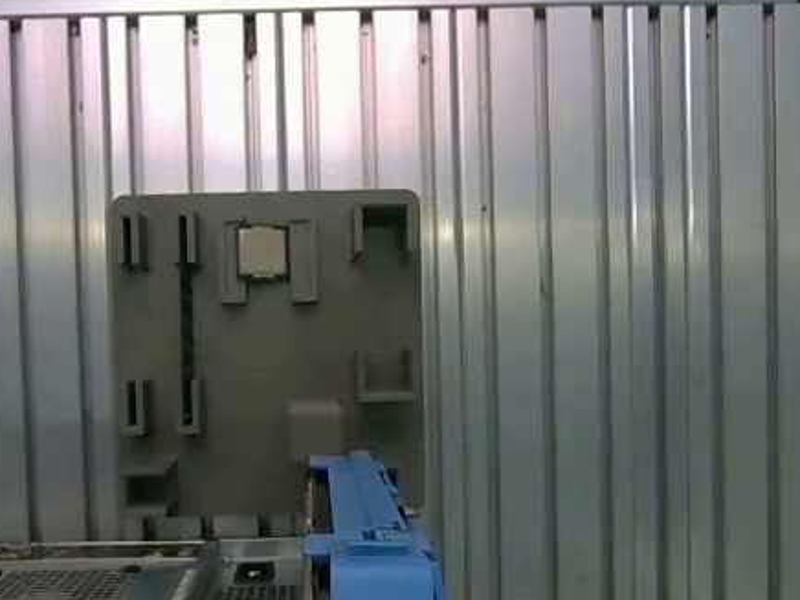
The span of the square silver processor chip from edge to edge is three centimetres.
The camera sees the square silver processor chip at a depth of forty-eight centimetres.
